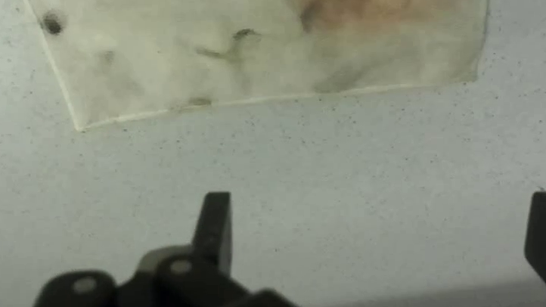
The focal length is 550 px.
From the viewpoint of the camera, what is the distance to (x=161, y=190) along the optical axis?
0.470m

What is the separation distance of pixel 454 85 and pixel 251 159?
166 mm

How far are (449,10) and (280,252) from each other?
274 mm

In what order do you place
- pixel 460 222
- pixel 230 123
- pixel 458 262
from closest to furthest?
1. pixel 230 123
2. pixel 460 222
3. pixel 458 262

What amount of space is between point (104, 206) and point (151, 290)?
0.387 meters

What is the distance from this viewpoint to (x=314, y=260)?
538 millimetres

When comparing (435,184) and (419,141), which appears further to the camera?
(435,184)

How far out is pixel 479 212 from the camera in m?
0.499

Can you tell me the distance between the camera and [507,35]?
1.238 feet

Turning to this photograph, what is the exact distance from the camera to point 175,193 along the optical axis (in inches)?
18.65

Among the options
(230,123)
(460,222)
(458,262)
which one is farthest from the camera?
(458,262)

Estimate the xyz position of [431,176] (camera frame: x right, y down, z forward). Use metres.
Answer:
(0.133, 0.019, 0.467)

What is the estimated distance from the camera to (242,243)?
1.701ft

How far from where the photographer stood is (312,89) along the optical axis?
401 mm

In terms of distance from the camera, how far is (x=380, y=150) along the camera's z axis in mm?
444

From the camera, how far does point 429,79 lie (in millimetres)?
399

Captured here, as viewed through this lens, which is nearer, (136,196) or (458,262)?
(136,196)

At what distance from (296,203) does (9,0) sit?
27.1 cm

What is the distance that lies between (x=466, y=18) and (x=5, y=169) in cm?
36.9

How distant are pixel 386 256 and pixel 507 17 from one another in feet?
0.849

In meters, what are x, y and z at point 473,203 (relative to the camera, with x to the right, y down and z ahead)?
(0.176, 0.043, 0.490)

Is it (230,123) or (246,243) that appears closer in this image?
(230,123)

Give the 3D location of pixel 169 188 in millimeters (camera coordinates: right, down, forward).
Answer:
(-87, 30, 469)
